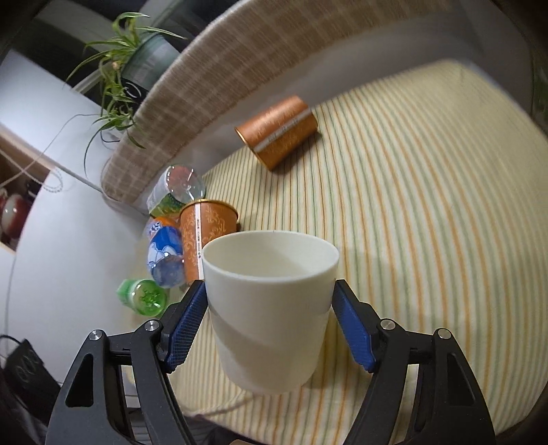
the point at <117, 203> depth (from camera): 55.0 centimetres.
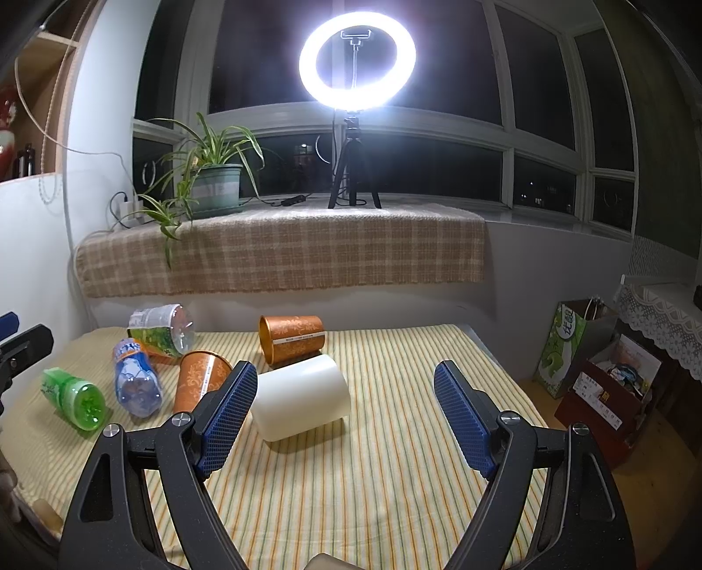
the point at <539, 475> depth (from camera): 16.9 centimetres.
